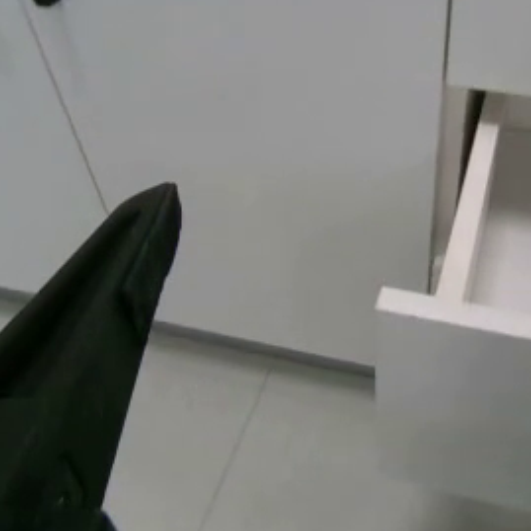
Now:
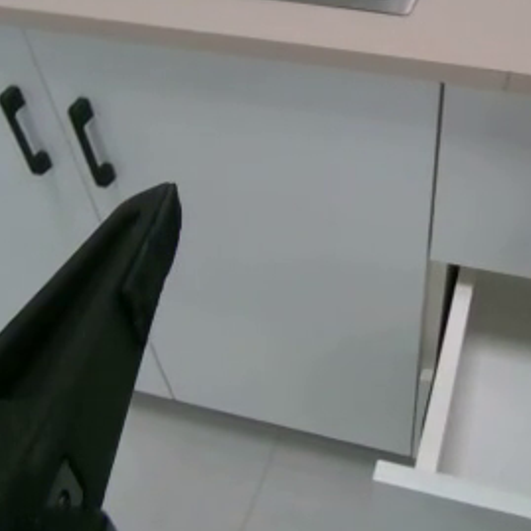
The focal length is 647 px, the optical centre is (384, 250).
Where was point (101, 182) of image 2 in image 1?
[42, 2]
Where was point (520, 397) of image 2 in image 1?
out of view
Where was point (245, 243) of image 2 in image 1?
[220, 82]
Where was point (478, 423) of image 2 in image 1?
[507, 305]
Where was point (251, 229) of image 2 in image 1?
[226, 60]
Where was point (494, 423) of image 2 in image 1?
[527, 305]
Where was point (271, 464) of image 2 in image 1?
[263, 397]
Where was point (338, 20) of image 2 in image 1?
out of view
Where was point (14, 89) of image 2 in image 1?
out of view
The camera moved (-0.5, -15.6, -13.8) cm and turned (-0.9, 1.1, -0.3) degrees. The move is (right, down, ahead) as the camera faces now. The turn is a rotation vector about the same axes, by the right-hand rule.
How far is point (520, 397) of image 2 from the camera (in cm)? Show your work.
In image 1: out of view, so can't triangulate
Depth by eye ≈ 76.0 cm
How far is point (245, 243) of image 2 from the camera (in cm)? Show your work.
In image 1: (220, 82)
Lens distortion: small
With the camera's turn undone = (220, 82) rotated by (0.9, -1.1, 0.3) degrees = (207, 69)
Shift in y = 69 - 243 = -174 px
Pixels from centre = 69 - 250 = -181 px
Depth = (focal length * move down - pixels from centre * move ahead) / shift = (647 * (-15.6) - (-181) * (-13.8)) / (-174) = (-10093.2 - 2497.8) / (-174) = -12591 / (-174) = 72.4 cm
